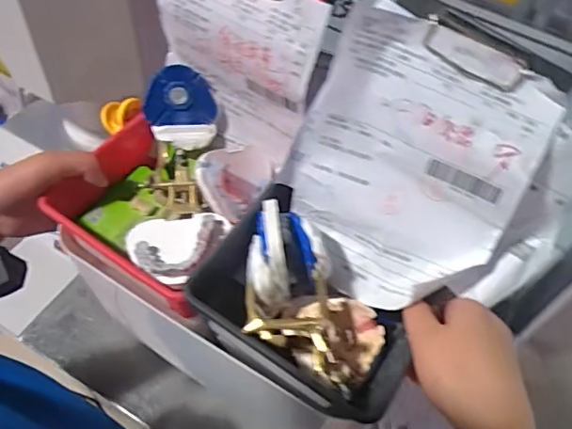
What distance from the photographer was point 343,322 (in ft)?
1.316

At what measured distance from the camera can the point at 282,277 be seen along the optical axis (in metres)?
0.370

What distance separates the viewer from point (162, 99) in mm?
475

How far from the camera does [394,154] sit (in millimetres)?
382

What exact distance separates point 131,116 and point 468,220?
303 millimetres

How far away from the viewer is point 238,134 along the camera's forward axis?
0.507 m

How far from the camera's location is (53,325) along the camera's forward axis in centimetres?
78.6

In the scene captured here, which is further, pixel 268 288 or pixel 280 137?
pixel 280 137

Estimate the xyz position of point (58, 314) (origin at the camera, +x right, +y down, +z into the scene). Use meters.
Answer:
(-0.336, 0.148, 0.796)

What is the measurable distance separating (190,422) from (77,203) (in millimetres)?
407

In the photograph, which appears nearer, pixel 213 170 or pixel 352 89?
pixel 352 89

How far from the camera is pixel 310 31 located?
1.278 feet

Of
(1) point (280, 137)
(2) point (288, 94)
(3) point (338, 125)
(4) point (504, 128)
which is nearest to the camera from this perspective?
(4) point (504, 128)

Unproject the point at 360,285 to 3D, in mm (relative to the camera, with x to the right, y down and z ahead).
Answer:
(57, 54, 408)

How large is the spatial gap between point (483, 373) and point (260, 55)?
27.4 cm

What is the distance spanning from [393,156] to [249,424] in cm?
48.9

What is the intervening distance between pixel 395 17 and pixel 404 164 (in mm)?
98

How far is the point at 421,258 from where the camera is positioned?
396 mm

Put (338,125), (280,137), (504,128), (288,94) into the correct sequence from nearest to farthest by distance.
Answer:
1. (504,128)
2. (338,125)
3. (288,94)
4. (280,137)

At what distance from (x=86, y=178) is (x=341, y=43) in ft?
0.749

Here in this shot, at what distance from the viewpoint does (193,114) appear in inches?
19.17

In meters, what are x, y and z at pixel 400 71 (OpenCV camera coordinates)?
(0.077, -0.096, 0.361)

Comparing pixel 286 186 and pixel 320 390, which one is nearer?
pixel 320 390
